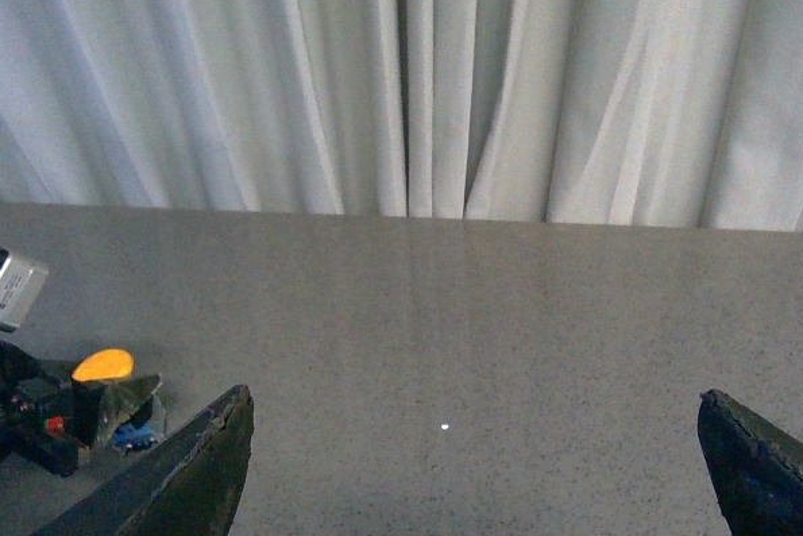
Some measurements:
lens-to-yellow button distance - 360 mm
